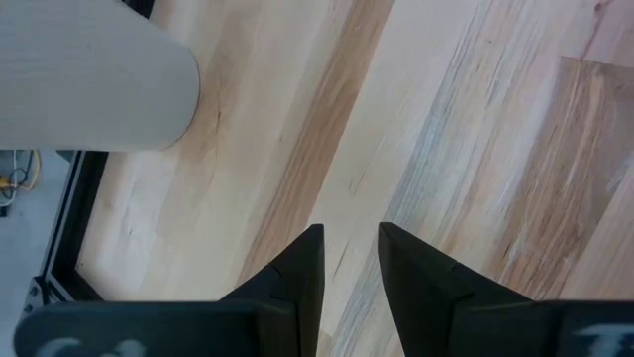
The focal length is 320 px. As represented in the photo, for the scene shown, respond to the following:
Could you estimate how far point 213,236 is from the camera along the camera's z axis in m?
0.24

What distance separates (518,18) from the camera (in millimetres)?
157

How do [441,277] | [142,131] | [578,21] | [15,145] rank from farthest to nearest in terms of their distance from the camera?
[142,131], [15,145], [578,21], [441,277]

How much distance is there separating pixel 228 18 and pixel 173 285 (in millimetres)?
216

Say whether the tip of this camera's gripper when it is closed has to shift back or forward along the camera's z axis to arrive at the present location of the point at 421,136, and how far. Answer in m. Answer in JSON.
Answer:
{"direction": "forward", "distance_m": 0.066}

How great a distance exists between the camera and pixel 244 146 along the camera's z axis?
23.2 centimetres

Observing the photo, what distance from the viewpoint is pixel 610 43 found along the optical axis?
5.52 inches

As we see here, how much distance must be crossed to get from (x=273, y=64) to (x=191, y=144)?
0.09 metres

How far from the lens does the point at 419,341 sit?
73 mm

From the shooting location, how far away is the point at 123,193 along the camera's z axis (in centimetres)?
29.6

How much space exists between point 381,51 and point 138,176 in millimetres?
234

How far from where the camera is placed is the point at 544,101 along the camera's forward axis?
0.493 feet

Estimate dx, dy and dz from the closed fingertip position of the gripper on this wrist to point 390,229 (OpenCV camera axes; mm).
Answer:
(11, -5, -12)

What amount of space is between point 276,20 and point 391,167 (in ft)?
0.44

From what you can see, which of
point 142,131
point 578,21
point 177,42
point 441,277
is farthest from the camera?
point 177,42

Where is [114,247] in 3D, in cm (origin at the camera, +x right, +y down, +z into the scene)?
(-19.3, 6.1, 29.9)

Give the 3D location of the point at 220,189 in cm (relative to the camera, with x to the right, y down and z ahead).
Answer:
(-7.5, 0.6, 24.1)

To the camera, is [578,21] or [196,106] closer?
[578,21]

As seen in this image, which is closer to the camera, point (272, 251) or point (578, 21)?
point (578, 21)

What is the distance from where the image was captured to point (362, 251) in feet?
0.62

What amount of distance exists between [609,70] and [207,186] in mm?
245

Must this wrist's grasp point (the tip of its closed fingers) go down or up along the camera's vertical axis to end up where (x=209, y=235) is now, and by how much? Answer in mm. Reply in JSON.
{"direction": "down", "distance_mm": 22}

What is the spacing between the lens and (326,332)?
19.5 centimetres

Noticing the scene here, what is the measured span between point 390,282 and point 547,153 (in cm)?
11.1

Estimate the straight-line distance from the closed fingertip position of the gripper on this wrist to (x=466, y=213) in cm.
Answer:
8.4

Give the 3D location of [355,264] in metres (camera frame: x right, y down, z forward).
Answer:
(0.021, 0.048, 0.189)
